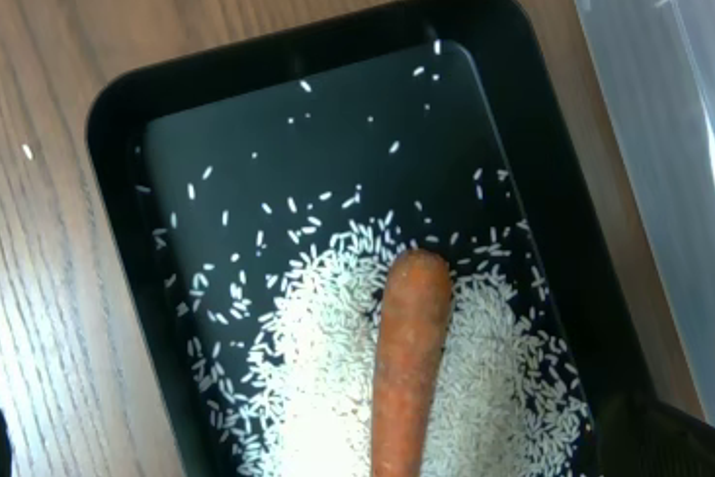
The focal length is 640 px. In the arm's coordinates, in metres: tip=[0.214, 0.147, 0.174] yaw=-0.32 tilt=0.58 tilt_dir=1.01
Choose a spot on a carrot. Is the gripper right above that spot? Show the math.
Carrot: at (419, 280)
Going straight down, the gripper lands at: (231, 328)
Offset right in the picture ≈ 0.074 m
Offset up in the picture ≈ 0.021 m
Picture right, in the arm's axes = (cos(yaw), sin(yaw)) = (cos(-0.32), sin(-0.32)) = (0.949, -0.315)
Picture up, in the arm's axes = (-sin(yaw), cos(yaw)) = (0.315, 0.949)
Move = offset right × picture right + offset up × picture up = 0.074 × (0.949, -0.315) + 0.021 × (0.315, 0.949) = (0.077, -0.003) m
Goal = tip + move = (0.214, 0.147) + (0.077, -0.003) = (0.291, 0.144) m
Distance to move = √(0.077² + (-0.003)²) = 0.077 m
Lined up (within 0.02 m)? 0.077 ≥ 0.02, so no
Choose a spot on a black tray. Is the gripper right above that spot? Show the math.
Black tray: at (206, 108)
Going straight down, the gripper lands at: (231, 328)
Offset right in the picture ≈ -0.014 m
Offset up in the picture ≈ 0.096 m
Picture right, in the arm's axes = (cos(yaw), sin(yaw)) = (cos(-0.32), sin(-0.32)) = (0.949, -0.315)
Picture up, in the arm's axes = (-sin(yaw), cos(yaw)) = (0.315, 0.949)
Move = offset right × picture right + offset up × picture up = -0.014 × (0.949, -0.315) + 0.096 × (0.315, 0.949) = (0.017, 0.096) m
Goal = tip + move = (0.214, 0.147) + (0.017, 0.096) = (0.231, 0.243) m
Distance to move = √(0.017² + 0.096²) = 0.097 m
Lined up (within 0.02 m)? 0.097 ≥ 0.02, so no
